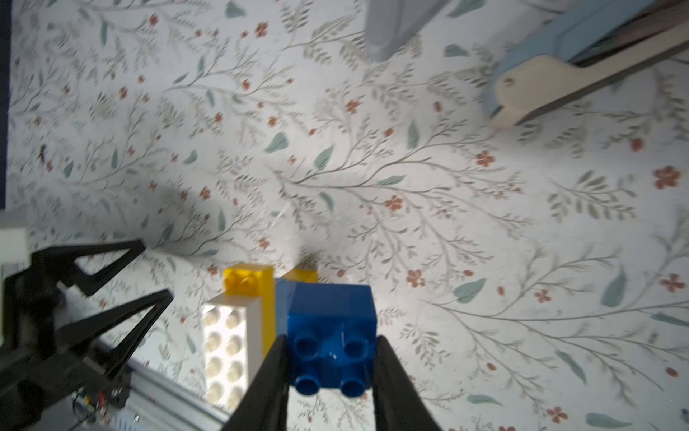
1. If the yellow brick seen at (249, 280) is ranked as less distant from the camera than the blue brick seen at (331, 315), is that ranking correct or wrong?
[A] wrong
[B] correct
[A]
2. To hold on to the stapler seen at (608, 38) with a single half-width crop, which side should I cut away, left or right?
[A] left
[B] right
[A]
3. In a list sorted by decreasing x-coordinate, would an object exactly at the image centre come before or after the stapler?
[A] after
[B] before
[A]
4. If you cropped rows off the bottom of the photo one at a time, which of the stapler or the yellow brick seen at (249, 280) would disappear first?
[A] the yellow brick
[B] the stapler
[A]
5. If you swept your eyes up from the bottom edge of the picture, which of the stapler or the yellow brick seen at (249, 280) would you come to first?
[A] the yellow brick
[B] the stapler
[A]
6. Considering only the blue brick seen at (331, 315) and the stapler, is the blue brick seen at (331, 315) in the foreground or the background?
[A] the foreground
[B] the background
[A]
